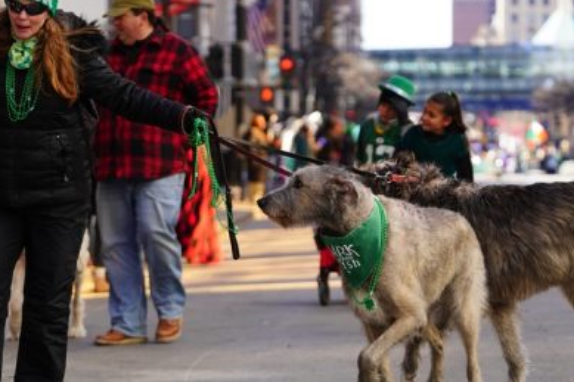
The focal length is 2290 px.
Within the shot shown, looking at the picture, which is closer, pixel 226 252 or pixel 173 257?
pixel 173 257

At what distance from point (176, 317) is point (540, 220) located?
3921mm

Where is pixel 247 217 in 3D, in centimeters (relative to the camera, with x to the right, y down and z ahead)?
(-66, 44, 3788)

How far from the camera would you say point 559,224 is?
34.5 ft

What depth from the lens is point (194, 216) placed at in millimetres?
20285

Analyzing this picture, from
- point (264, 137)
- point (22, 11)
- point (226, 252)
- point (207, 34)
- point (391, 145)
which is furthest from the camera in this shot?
point (207, 34)

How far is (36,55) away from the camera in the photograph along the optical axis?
931 centimetres

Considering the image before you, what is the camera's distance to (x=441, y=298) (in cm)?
1003

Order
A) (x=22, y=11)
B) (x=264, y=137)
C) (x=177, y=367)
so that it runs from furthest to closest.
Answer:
(x=264, y=137)
(x=177, y=367)
(x=22, y=11)

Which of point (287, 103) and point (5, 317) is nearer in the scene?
point (5, 317)

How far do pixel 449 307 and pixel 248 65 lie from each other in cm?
5050

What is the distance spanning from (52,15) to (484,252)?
2.33m

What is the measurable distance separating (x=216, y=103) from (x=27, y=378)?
398cm

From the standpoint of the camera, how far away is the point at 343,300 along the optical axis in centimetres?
1761

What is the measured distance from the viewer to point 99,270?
19.3 m

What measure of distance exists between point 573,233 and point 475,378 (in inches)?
42.5

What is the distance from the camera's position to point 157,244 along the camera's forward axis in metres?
13.5

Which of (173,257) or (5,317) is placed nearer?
(5,317)

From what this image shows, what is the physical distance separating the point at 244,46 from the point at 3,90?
136 ft

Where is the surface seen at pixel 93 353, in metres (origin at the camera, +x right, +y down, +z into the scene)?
(-1.11, 0.93, 13.21)

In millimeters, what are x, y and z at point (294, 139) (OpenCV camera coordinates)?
(129, -905, 40121)

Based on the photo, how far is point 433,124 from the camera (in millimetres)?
12821

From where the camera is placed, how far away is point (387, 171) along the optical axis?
10742 millimetres
